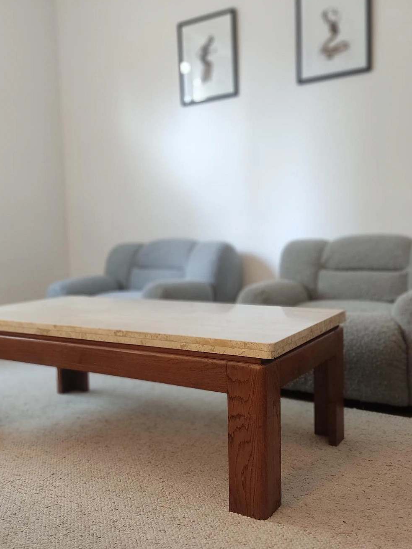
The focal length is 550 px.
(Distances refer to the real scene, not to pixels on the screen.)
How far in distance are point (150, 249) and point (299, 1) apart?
1.82 metres

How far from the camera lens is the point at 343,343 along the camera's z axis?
203 centimetres

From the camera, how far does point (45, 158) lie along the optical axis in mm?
4489

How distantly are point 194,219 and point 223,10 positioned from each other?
1411 millimetres

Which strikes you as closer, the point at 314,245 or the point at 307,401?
the point at 307,401

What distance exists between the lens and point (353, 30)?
3.17 metres

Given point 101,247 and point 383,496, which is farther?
point 101,247

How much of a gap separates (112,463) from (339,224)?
6.95 feet

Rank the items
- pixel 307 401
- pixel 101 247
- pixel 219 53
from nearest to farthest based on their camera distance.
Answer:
pixel 307 401 < pixel 219 53 < pixel 101 247

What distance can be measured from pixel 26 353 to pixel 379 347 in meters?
1.32

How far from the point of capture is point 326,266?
9.88 feet

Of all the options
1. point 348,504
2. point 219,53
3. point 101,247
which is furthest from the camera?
point 101,247

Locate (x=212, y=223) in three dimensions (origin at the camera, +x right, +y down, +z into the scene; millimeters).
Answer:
(45, -358, 3855)

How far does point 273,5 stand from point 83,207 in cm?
217

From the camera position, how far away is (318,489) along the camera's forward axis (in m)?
1.54

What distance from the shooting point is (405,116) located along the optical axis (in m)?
3.05

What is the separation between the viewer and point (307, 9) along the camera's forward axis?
3.31 m

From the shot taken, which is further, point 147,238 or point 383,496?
point 147,238

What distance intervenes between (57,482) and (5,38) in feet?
12.0

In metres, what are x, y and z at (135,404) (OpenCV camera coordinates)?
(-0.31, 0.56, 2.36)

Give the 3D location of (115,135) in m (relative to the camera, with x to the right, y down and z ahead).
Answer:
(-0.72, -1.11, 4.33)

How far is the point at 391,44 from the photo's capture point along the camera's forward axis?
307cm

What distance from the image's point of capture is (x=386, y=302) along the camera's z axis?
9.06ft
